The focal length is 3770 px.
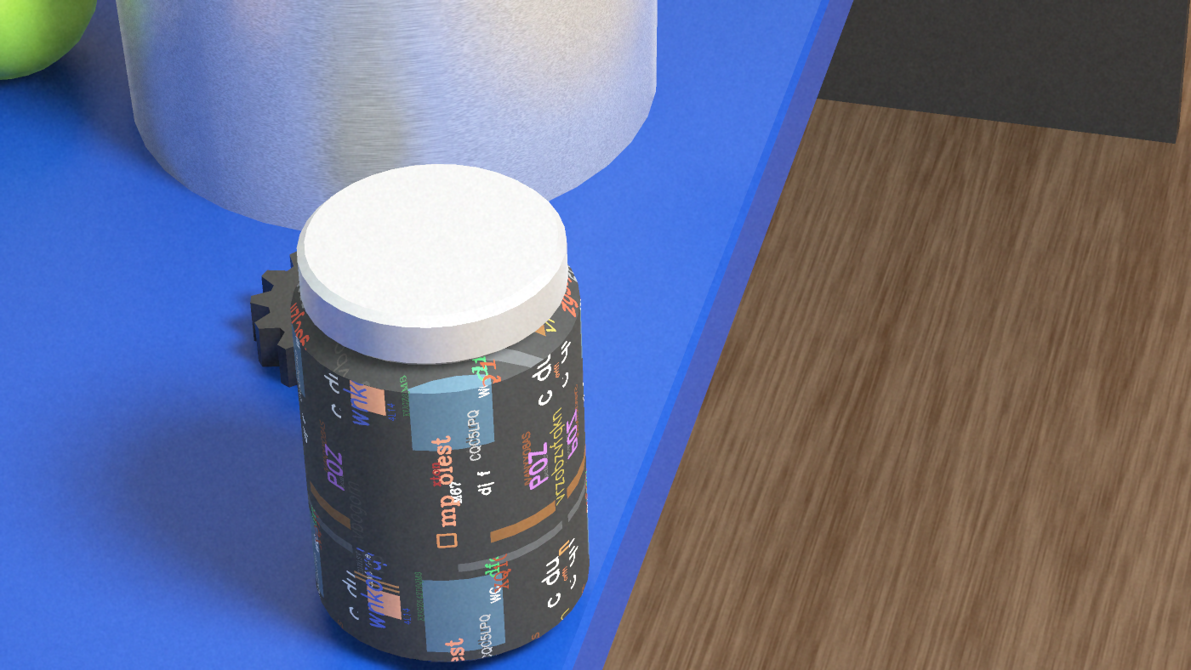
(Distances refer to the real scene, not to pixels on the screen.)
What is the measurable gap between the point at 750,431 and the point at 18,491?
4.675 ft

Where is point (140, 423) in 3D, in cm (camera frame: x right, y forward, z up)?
(-12.7, 105.4, -2.5)

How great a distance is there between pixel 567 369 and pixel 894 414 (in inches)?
59.99

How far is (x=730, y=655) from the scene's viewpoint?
2268mm

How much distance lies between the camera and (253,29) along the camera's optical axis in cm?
108.1

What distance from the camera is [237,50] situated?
1.09m

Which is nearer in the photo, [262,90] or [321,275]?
[321,275]

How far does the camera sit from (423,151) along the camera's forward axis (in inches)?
43.36

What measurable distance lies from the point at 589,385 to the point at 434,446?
0.15 metres

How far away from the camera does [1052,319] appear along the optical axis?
8.261ft

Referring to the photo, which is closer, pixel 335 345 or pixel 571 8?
pixel 335 345

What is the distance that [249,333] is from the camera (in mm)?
1085

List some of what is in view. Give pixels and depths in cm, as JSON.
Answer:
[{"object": "jar", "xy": [441, 411], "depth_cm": 91.5}]

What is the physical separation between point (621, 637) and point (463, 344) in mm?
1389

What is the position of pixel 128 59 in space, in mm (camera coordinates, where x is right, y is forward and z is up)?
(-142, 1146, 84)

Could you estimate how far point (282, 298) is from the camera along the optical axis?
1075mm

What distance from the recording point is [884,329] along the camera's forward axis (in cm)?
251.4

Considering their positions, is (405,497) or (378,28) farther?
(378,28)
